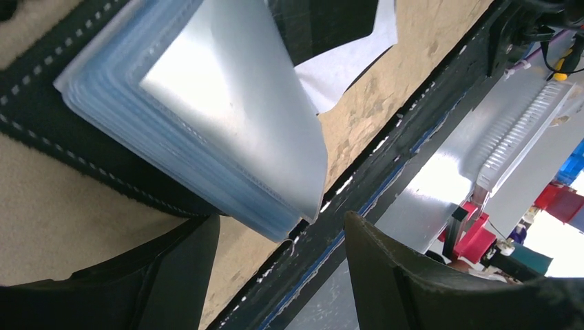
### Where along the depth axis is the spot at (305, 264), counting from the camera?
26.2 cm.

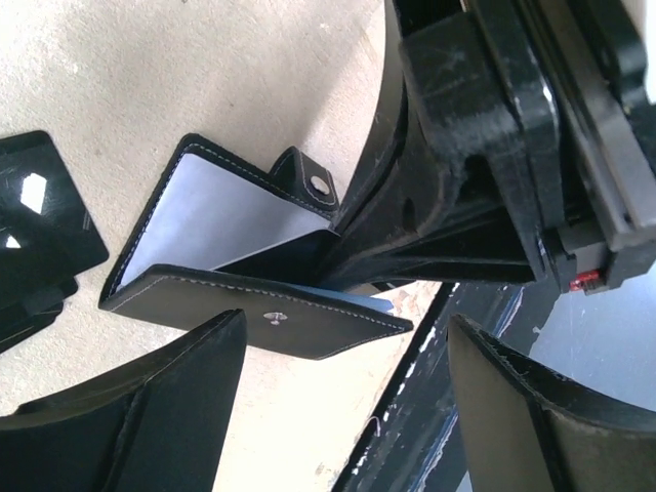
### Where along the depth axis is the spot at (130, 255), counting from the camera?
18.9 cm.

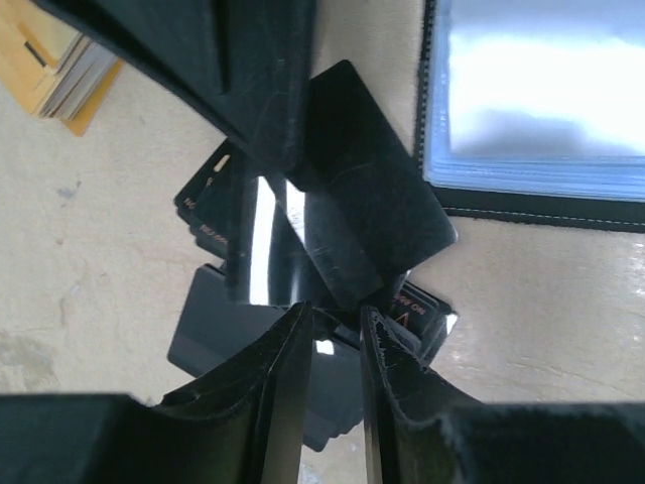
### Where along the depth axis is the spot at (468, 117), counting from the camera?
15.1 cm.

